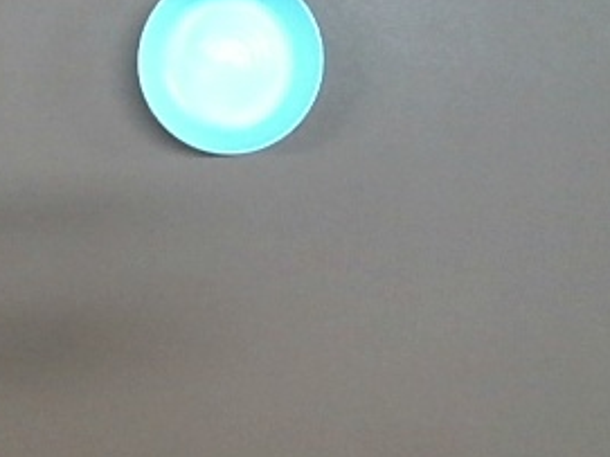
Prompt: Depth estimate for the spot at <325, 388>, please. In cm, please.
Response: 64.7 cm

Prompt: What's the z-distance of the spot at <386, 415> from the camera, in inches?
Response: 25.8 in

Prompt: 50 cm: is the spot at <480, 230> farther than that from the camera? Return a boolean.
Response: true

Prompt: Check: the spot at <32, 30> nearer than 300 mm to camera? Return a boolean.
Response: false

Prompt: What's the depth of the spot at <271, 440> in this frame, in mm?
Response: 649 mm

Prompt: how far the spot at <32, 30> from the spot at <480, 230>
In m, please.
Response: 0.343 m

